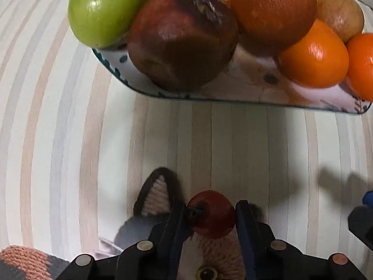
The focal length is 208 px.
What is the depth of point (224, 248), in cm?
13.9
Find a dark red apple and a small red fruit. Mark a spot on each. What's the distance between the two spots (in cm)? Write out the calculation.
Dark red apple: at (181, 39), depth ~ 9.0 cm
Small red fruit: at (213, 218), depth ~ 11.4 cm
Offset in the image plane ~ 9.4 cm
Depth offset = 11.4 - 9.0 = 2.4 cm
Total distance = sqrt(offset in the image plane**2 + depth offset**2) = sqrt(9.4**2 + 2.4**2) = 9.7 cm
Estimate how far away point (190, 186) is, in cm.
14.3
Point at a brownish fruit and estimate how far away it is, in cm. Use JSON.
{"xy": [341, 11], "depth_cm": 12.6}
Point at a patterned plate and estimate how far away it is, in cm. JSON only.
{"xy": [242, 100], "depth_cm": 13.1}
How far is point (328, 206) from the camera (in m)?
0.158
